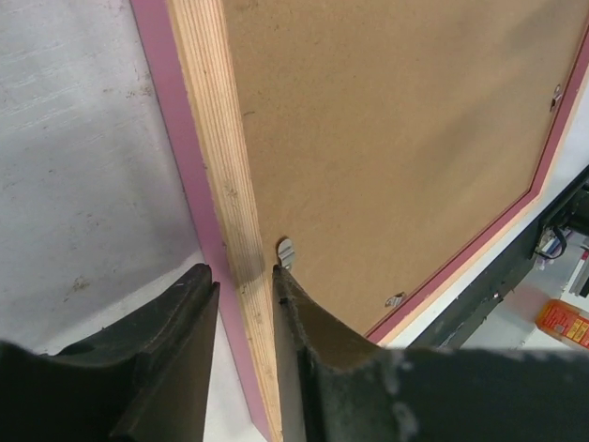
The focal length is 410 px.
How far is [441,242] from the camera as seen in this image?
1.024 feet

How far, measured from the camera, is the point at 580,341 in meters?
0.869

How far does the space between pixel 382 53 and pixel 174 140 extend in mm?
101

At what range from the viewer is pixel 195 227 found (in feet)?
0.492

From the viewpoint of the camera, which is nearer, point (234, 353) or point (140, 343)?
point (140, 343)

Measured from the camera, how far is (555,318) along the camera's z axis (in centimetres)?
90.3

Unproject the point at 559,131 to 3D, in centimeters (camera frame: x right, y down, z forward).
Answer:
(23.5, -7.9, 38.5)

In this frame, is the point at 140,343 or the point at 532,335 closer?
the point at 140,343

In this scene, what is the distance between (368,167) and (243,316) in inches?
3.76

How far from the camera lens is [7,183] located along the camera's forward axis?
9.9 centimetres

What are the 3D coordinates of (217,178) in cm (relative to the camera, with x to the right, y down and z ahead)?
(-2.4, -1.3, 12.5)

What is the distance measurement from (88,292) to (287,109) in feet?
0.315

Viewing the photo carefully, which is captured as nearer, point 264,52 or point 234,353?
point 264,52

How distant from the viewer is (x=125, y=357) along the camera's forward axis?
6.4 cm

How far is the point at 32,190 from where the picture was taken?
10.4 cm

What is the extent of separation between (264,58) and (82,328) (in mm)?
112

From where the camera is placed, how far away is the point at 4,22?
86 mm

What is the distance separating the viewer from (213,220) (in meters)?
0.137

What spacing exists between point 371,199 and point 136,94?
0.455ft

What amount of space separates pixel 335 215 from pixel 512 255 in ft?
1.292

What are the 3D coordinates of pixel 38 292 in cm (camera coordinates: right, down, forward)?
(-7.9, 2.2, 11.8)

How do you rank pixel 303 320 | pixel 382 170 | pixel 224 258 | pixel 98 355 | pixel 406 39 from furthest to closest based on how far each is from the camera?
pixel 382 170, pixel 406 39, pixel 224 258, pixel 303 320, pixel 98 355

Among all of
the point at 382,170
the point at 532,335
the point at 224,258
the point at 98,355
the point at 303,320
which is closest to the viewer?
the point at 98,355
